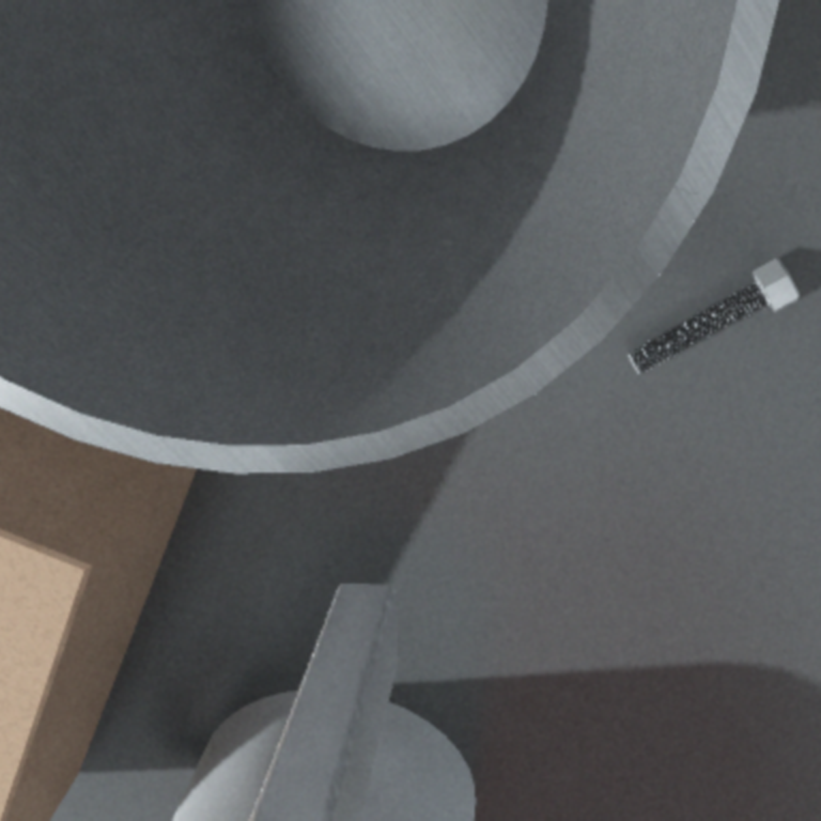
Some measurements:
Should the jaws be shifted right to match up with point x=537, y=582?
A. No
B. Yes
A
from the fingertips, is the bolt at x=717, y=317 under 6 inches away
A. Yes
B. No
A
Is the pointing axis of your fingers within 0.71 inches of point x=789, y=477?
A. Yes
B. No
B
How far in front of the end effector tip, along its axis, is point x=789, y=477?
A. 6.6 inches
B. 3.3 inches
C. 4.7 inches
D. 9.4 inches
B
